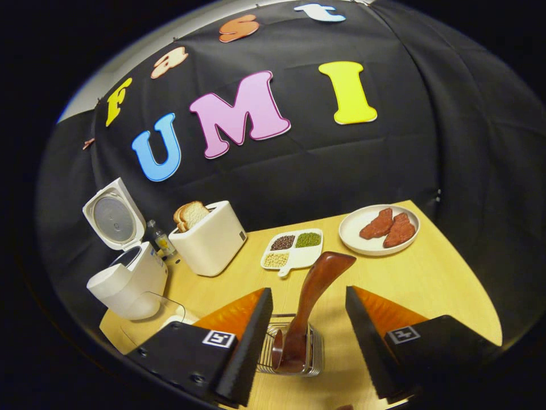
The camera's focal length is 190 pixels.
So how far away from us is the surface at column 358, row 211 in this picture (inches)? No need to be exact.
The camera is separated from the surface at column 358, row 211 by 18 in.
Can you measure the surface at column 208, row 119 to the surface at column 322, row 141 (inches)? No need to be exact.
Taking depth into account, the surface at column 208, row 119 and the surface at column 322, row 141 are 18 in apart.
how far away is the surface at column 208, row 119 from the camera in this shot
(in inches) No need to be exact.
Seen from the camera, the surface at column 208, row 119 lies at a depth of 24 in.
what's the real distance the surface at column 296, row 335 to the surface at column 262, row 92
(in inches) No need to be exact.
The surface at column 296, row 335 and the surface at column 262, row 92 sit about 28 in from each other.
